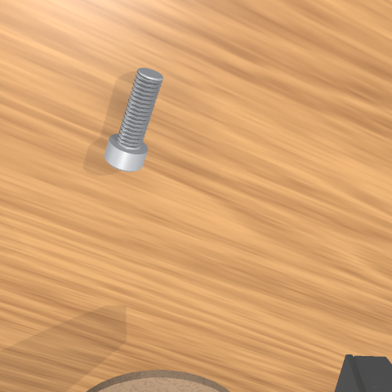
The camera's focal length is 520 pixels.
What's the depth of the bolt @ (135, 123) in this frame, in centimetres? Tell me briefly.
Seen from the camera, the bolt @ (135, 123) lies at a depth of 15.0 cm.
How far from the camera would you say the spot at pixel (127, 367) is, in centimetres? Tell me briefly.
The camera sees the spot at pixel (127, 367) at a depth of 21.9 cm.
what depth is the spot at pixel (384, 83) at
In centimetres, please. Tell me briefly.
In camera coordinates, the spot at pixel (384, 83) has a depth of 16.0 cm.
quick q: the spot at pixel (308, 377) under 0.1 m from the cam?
No.
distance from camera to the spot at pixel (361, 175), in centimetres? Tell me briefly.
The camera is separated from the spot at pixel (361, 175) by 17.6 cm.
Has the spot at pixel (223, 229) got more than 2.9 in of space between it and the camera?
Yes.
